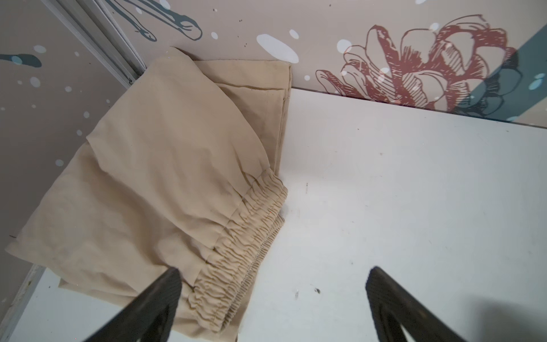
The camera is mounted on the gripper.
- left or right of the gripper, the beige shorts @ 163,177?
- left
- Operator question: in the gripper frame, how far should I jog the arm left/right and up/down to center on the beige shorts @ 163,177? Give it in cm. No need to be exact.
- 12 centimeters to the left, then 2 centimeters down
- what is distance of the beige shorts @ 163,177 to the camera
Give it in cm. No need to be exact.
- 22 centimeters
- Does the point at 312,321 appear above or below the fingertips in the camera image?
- below
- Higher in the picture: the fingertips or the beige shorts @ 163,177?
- the beige shorts @ 163,177
